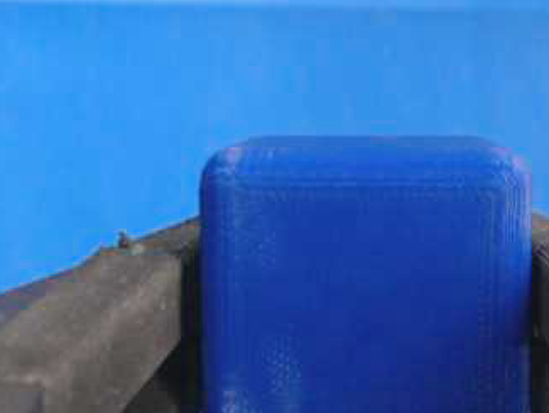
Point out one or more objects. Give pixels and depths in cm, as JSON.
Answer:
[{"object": "blue block", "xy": [365, 297], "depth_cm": 13.5}]

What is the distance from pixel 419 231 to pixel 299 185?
16 millimetres

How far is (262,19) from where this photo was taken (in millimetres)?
378

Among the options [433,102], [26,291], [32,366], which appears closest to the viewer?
[32,366]

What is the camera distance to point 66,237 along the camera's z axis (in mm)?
373

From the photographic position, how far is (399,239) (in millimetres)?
134

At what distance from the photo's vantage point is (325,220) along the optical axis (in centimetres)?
13.4

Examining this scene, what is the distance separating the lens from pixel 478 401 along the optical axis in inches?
5.31

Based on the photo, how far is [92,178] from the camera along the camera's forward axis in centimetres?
37.5

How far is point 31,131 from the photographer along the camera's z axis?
37.7 centimetres

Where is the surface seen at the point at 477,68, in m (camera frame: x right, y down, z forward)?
(0.071, -0.048, 0.374)

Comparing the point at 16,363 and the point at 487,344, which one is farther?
the point at 487,344

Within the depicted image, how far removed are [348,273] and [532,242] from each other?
26 mm

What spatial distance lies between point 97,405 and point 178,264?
28 millimetres

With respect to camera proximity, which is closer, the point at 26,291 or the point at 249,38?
the point at 26,291

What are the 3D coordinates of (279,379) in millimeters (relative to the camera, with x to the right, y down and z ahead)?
(1, 22, 136)

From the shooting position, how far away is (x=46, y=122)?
0.377 metres
